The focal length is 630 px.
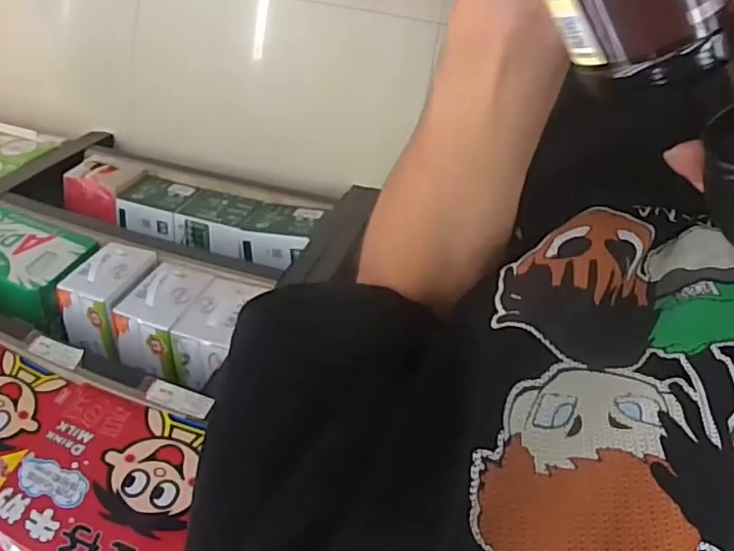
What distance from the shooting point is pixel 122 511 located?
62.7 cm

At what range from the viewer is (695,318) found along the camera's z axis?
0.890 feet

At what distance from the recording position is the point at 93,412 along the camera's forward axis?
0.740 meters

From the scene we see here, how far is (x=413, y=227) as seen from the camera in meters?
0.328

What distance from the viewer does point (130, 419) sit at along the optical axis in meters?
0.740

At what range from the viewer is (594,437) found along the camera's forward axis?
235 mm

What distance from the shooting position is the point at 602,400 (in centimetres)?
25.2

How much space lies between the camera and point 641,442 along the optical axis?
0.732ft

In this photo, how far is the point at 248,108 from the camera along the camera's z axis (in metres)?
1.620

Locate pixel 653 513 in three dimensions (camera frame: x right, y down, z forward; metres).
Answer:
(0.094, 0.089, 0.197)
